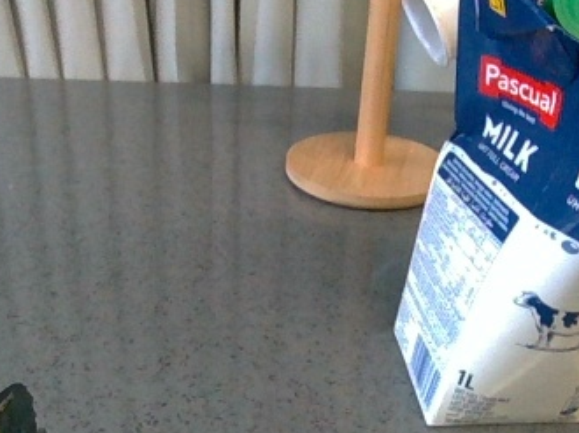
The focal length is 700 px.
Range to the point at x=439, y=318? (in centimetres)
Maybe 31.1 cm.
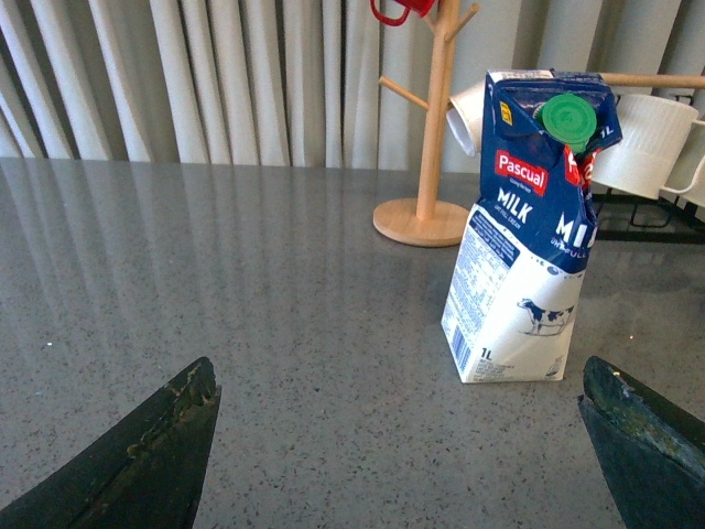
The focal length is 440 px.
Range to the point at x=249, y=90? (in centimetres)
Maybe 69.0 cm.
